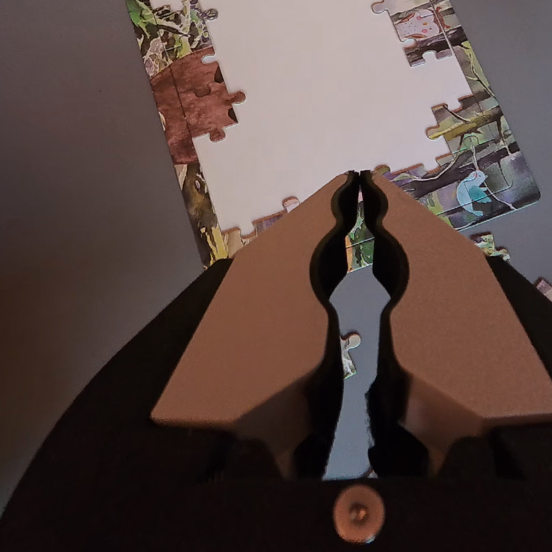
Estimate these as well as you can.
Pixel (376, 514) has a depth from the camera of 5 cm.
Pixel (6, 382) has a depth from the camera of 30 cm.
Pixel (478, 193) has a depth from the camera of 25 cm.
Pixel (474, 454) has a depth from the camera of 6 cm.
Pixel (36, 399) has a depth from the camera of 29 cm.
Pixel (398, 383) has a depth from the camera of 7 cm.
